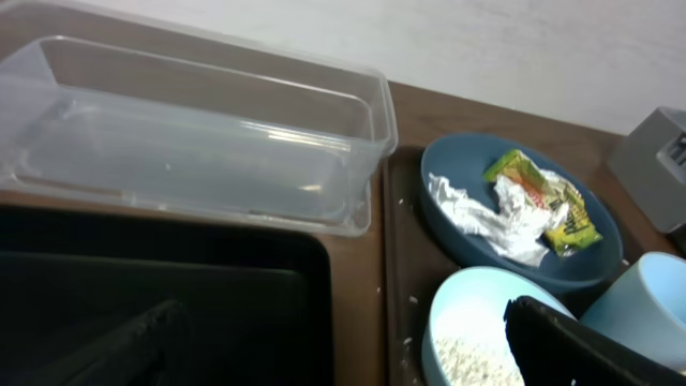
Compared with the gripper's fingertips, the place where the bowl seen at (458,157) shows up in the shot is higher.
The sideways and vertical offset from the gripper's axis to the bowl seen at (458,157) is 13.4 cm right and 7.0 cm down.
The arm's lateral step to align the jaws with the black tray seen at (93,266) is 18.1 cm left.
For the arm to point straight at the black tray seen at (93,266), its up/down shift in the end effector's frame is 8.4 cm down.
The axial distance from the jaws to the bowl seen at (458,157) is 32.0 cm.
